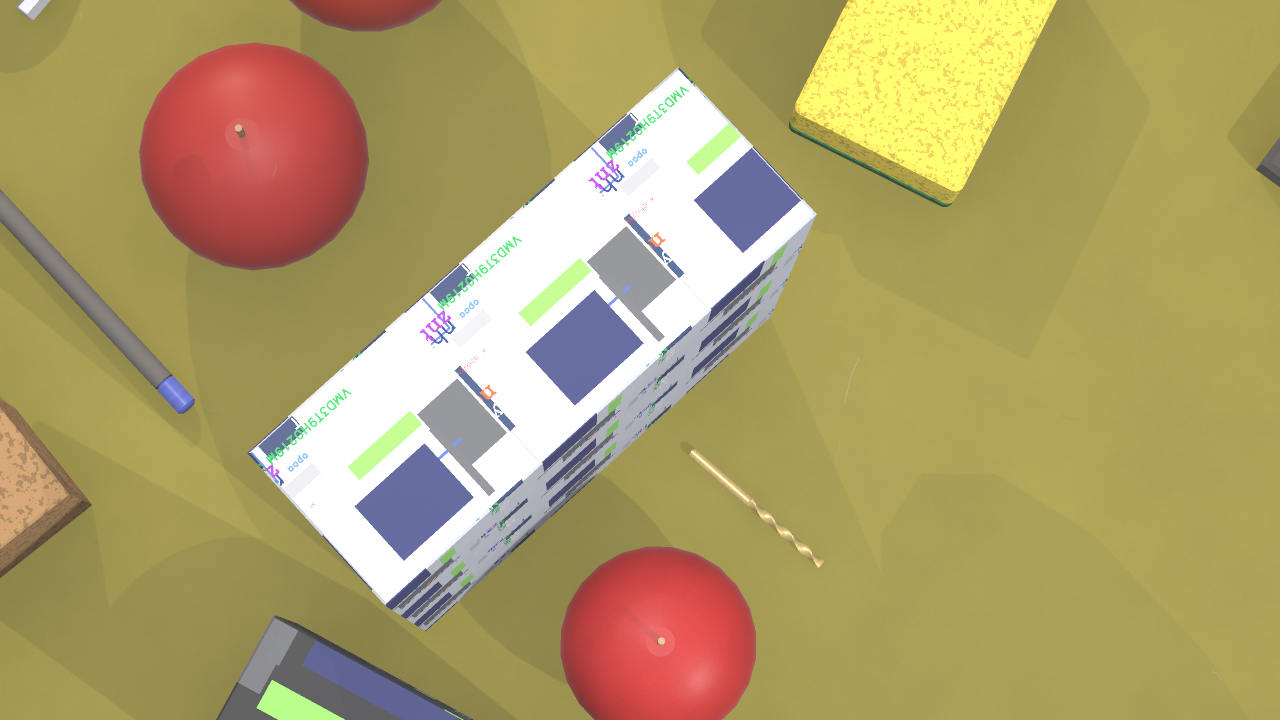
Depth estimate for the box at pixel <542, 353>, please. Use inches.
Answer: Approx. 32 inches.
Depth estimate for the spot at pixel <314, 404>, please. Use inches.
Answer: Approx. 32 inches.
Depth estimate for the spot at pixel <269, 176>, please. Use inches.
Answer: Approx. 38 inches.
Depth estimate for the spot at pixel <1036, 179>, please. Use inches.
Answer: Approx. 41 inches.
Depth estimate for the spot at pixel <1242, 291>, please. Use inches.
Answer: Approx. 41 inches.
